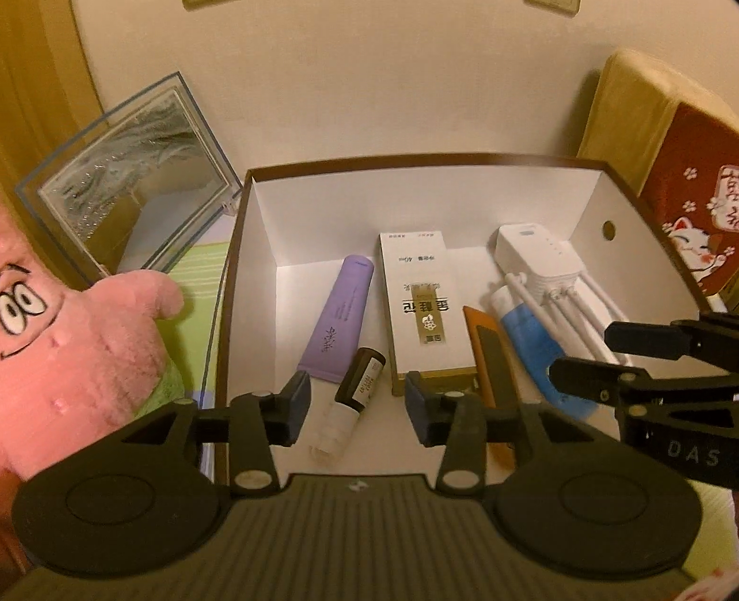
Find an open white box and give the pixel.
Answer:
(254, 257)

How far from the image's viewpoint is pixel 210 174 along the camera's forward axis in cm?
35.7

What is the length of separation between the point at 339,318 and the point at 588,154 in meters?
0.393

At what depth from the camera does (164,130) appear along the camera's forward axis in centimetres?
29.0

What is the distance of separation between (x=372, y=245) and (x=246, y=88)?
237 millimetres

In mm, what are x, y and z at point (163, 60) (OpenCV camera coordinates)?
(-229, -268, 275)

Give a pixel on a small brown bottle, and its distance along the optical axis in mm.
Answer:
[356, 385], 249 mm

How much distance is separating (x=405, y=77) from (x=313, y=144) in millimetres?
143

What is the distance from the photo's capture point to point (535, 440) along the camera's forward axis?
7.1cm

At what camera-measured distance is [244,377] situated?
190 millimetres

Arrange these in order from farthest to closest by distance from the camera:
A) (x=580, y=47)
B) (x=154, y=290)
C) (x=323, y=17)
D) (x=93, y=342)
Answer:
(x=580, y=47) > (x=323, y=17) > (x=154, y=290) > (x=93, y=342)

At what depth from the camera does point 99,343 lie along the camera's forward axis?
0.161 m

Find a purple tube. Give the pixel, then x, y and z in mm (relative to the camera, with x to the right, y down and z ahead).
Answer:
[342,318], at (-22, 15, 286)

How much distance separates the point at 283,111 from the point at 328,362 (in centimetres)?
29.6

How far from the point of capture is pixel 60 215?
212 millimetres

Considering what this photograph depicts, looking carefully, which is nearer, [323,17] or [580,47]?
[323,17]

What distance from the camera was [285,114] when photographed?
37.0 centimetres

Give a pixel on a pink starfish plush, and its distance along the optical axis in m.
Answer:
(59, 333), 0.142 m

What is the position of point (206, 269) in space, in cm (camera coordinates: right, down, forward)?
(-17.0, -3.2, 33.9)

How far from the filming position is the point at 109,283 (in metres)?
0.205

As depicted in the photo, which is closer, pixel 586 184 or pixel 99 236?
pixel 99 236
